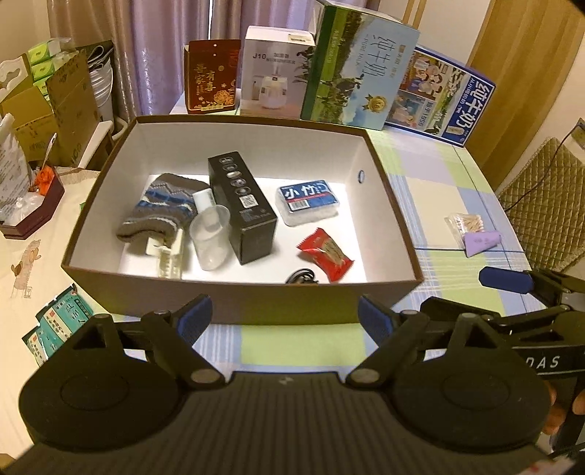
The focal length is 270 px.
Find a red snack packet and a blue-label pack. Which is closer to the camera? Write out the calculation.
Red snack packet: at (325, 254), depth ≈ 34.2 cm
Blue-label pack: at (307, 201), depth ≈ 38.6 cm
Comparison: 34.2 < 38.6
Closer: red snack packet
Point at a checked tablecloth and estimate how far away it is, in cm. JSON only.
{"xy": [431, 190], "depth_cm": 50.3}
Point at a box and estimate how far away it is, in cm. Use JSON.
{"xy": [234, 300], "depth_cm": 23.1}
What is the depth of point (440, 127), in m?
0.608
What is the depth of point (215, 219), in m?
0.295
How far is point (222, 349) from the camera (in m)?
0.276
